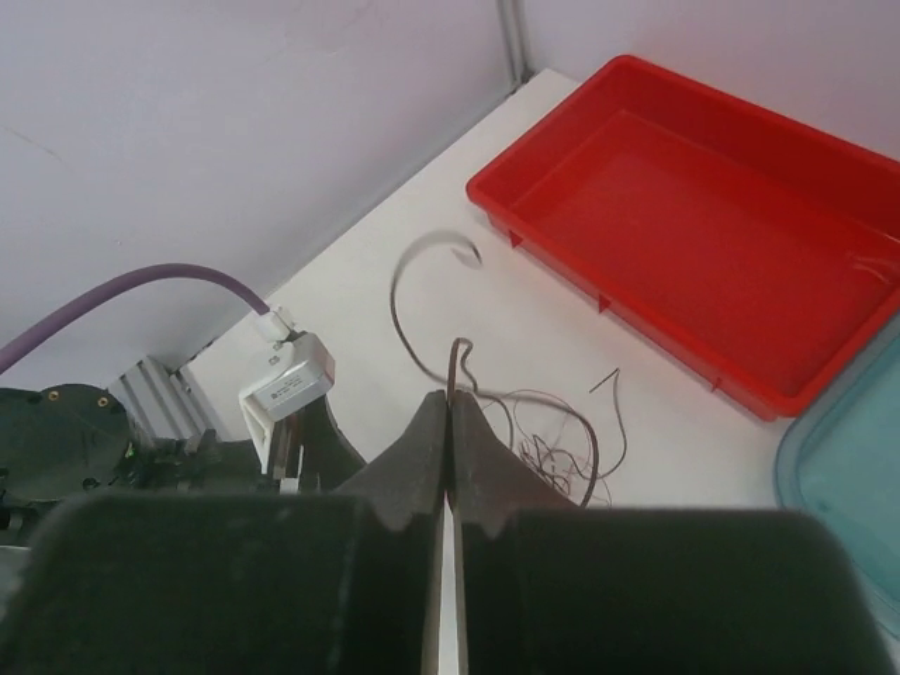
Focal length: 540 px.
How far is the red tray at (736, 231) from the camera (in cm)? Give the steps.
Physical size: about 43.8 cm
Edge pixels: (560, 105), (879, 326)
Apparent size = sqrt((879 - 560)^2 + (326 - 105)^2) = 388 px
Depth = focal length * physical size / apparent size = 540 * 43.8 / 388 = 61.0 cm
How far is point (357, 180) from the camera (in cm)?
84.2
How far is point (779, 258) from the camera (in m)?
0.596
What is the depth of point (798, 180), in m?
0.616
